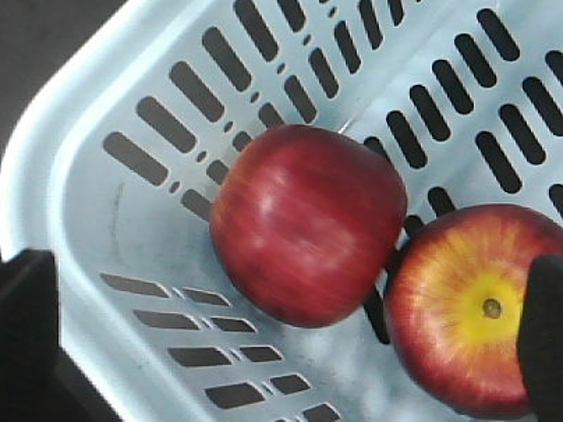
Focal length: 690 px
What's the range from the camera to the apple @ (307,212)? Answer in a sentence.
The depth of the apple @ (307,212) is 268 millimetres.
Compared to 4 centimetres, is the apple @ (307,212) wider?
yes
